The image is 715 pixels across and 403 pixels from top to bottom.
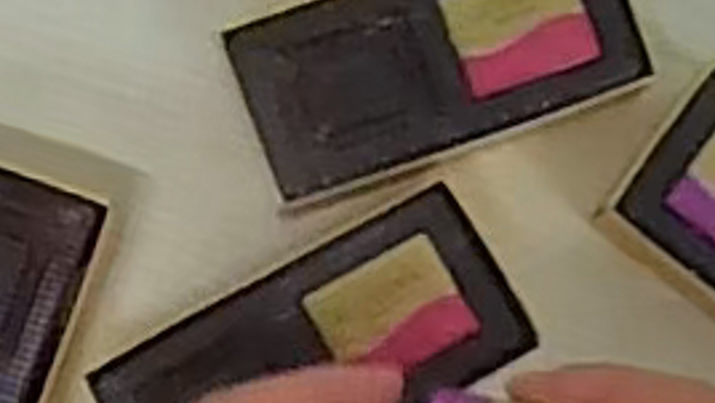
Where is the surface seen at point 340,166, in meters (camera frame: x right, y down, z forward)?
(-0.005, -0.010, 0.414)

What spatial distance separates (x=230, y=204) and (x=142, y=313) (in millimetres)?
43

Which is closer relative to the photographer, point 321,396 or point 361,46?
point 321,396

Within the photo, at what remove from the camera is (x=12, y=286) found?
41.7 centimetres

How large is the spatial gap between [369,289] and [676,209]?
0.291ft

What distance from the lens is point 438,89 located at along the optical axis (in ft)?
1.370

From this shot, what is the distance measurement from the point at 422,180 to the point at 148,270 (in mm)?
88

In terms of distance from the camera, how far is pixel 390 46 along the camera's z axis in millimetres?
419

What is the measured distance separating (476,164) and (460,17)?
0.153ft

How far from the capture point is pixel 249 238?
449mm

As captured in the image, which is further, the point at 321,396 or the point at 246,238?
the point at 246,238

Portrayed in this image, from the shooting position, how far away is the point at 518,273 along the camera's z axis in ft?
1.450

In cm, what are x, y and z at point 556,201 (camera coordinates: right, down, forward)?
(6.0, 0.0, 44.3)

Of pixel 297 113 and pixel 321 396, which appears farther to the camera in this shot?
pixel 297 113

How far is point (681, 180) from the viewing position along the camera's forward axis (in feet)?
1.358

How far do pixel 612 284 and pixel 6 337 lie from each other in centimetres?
17.7

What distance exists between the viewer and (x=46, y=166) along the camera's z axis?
1.457ft

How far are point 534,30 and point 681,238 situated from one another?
0.071 m

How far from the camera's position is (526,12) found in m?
0.418

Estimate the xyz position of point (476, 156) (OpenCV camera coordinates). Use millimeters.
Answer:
(35, -13, 441)

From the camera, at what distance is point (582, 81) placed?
420 millimetres
